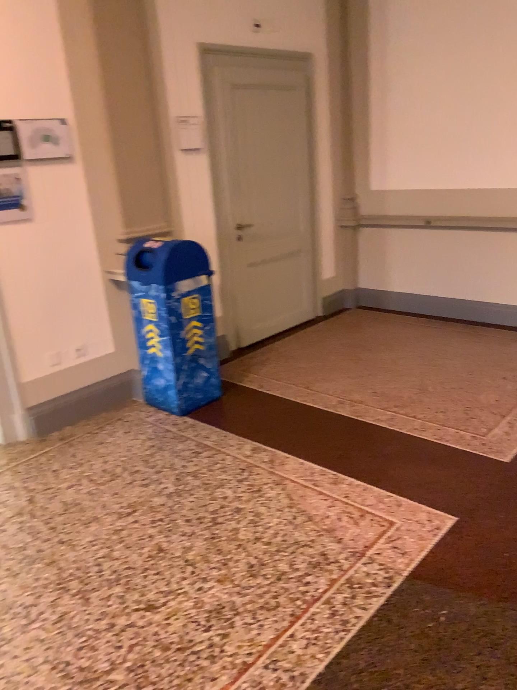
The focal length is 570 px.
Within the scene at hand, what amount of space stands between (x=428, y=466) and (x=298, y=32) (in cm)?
384

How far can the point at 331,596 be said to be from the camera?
6.74 ft

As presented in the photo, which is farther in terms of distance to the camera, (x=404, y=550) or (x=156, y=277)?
(x=156, y=277)

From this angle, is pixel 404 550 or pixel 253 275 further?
pixel 253 275

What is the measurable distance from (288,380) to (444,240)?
2.04 m

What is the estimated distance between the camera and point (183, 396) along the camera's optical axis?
11.8 feet

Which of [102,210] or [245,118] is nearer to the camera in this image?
[102,210]

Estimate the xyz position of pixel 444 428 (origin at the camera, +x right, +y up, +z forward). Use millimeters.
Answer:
(1033, -503, 3168)

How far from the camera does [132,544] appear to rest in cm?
241

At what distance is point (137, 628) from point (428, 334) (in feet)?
11.2

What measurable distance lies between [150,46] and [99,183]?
3.16 ft

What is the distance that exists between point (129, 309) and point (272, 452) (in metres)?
1.26

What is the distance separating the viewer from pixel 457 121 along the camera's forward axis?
4.59 m

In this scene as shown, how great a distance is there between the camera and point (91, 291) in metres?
3.69

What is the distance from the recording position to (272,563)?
2.24m

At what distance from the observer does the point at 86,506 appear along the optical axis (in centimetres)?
270

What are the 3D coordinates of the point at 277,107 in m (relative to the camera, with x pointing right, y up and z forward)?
(0.16, 1.88, 4.71)

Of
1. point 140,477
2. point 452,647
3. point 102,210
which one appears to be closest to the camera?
point 452,647

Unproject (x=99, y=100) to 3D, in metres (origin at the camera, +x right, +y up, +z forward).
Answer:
(-0.96, 1.44, 3.47)

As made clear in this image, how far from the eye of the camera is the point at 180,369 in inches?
140

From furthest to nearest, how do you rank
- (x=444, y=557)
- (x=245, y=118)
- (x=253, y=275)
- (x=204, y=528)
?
1. (x=253, y=275)
2. (x=245, y=118)
3. (x=204, y=528)
4. (x=444, y=557)

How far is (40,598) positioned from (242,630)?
78 centimetres

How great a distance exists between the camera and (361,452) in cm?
299
